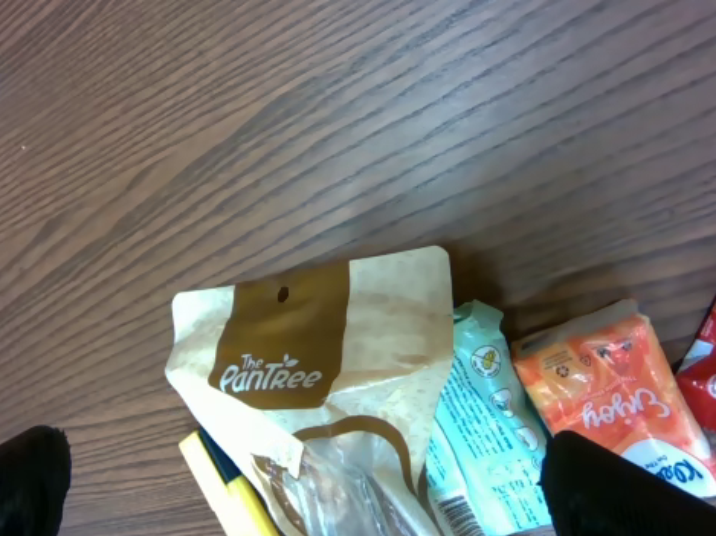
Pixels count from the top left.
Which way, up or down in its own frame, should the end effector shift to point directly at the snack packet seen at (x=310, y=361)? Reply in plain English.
Go down.
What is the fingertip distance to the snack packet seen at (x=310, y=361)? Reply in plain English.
Roughly 0.107m.
